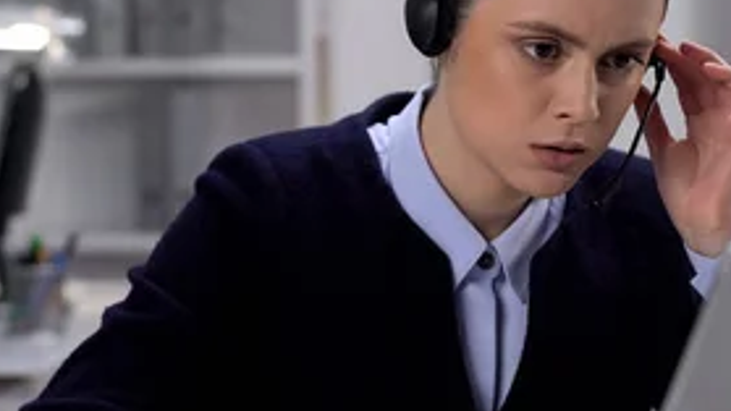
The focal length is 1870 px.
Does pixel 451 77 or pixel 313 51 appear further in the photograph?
pixel 313 51

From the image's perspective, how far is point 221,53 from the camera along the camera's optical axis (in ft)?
16.0

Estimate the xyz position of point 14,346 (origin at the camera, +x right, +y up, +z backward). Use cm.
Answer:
(-58, -24, -311)

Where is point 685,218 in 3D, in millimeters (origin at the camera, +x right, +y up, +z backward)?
(245, -10, -1435)

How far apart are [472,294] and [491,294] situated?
0.01m

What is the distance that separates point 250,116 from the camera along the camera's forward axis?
4943 mm

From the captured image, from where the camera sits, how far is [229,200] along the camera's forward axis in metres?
1.47

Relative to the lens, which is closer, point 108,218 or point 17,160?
point 17,160

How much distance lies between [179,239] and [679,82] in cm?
41

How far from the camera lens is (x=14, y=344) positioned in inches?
124

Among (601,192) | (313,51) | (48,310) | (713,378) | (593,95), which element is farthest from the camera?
(313,51)

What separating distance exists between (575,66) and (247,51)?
3.65m

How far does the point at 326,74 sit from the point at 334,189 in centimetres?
356

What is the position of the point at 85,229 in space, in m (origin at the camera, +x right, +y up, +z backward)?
(-0.74, -0.06, -4.94)

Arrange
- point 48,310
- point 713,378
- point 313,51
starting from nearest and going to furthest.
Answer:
point 713,378 < point 48,310 < point 313,51

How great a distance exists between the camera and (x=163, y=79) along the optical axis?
4.87m

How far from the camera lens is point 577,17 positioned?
1.30 meters

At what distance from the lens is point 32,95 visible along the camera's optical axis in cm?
352

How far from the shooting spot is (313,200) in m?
1.48

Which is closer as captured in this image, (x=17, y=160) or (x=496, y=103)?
(x=496, y=103)

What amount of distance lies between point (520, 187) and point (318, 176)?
8.5 inches

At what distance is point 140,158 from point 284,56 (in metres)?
0.47

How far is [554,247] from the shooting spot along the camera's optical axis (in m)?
1.49
